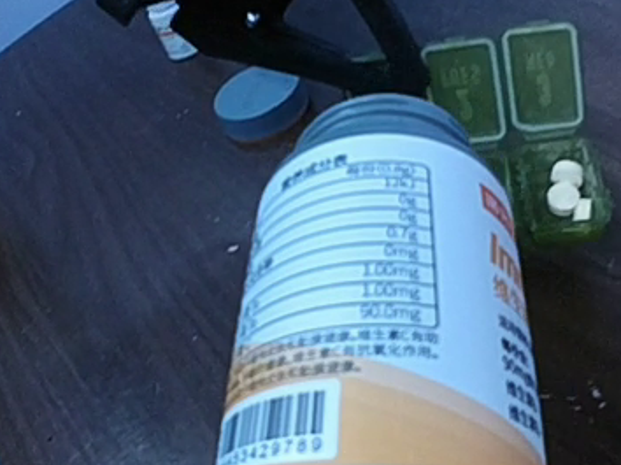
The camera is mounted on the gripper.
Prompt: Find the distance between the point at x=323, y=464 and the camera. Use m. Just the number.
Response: 0.067

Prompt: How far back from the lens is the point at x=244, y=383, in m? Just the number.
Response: 0.083

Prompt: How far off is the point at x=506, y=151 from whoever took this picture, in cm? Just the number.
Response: 20.0

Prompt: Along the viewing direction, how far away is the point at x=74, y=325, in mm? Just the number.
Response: 281

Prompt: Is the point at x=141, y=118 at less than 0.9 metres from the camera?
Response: Yes

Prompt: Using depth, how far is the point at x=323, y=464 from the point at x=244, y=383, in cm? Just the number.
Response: 2.0

